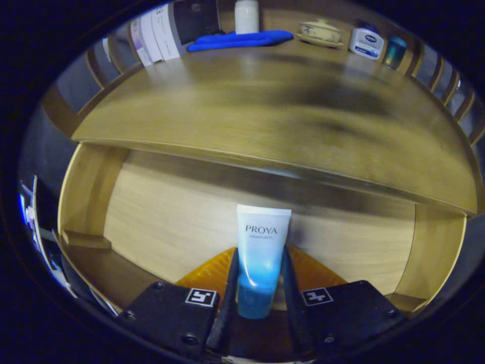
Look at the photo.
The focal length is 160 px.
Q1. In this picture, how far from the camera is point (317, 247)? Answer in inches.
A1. 5.9

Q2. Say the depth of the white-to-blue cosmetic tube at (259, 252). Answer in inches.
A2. 4.7

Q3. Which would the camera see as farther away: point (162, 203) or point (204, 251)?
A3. point (162, 203)

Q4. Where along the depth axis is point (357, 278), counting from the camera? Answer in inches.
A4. 4.9

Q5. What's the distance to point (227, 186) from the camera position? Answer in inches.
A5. 7.7

